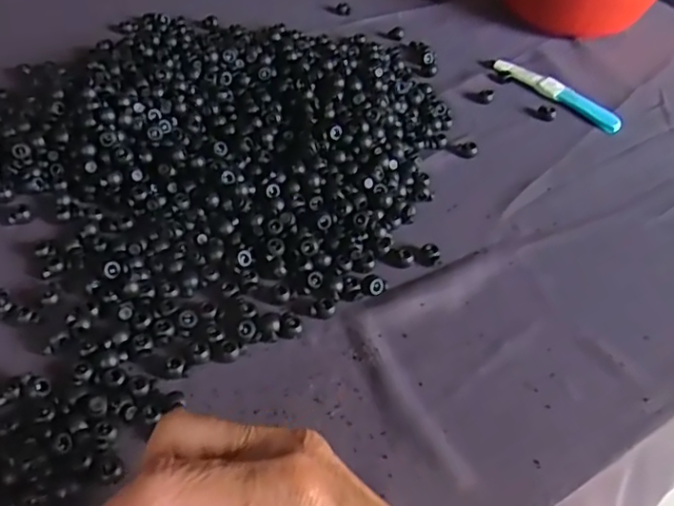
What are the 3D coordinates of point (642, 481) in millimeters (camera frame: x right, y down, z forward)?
(202, 152, 415)

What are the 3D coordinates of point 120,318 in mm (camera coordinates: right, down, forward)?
(-144, 43, 417)

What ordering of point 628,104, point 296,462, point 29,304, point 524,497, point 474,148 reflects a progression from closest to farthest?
point 296,462, point 524,497, point 29,304, point 474,148, point 628,104

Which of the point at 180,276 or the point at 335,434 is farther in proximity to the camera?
the point at 180,276

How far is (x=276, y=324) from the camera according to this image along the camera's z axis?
42.5 cm

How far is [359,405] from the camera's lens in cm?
40.2

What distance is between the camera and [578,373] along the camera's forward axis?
434mm

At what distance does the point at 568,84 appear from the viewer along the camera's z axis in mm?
660

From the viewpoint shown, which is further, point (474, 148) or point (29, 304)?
point (474, 148)

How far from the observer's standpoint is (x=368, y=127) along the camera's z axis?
535 millimetres

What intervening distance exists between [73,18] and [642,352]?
636 mm

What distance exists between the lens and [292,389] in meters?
0.41

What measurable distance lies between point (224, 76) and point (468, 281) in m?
0.29

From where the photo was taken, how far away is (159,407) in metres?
0.38

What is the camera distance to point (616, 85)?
67.4cm

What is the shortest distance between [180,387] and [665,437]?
1.065 ft

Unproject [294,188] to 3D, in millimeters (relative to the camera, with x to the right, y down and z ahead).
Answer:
(-34, -51, 501)

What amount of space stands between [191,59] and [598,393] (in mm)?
435

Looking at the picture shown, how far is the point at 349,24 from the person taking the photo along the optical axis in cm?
72.0

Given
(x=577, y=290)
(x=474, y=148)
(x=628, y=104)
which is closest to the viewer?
(x=577, y=290)

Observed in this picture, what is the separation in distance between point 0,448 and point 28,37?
47.1cm

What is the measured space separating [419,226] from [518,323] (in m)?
0.11
